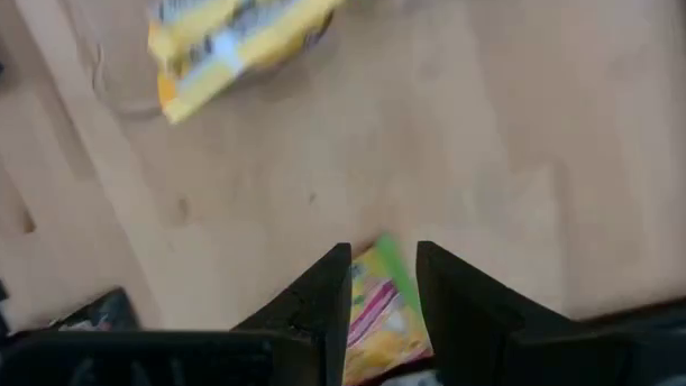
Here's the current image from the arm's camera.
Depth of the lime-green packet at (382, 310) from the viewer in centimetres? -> 34.0
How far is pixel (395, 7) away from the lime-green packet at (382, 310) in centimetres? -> 26.7
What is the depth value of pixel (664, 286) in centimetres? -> 33.4
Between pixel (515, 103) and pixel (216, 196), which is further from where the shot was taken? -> pixel (216, 196)
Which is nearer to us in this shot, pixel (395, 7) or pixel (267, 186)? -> pixel (395, 7)
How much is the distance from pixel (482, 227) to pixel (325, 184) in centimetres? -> 15.0
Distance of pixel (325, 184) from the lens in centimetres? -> 33.9
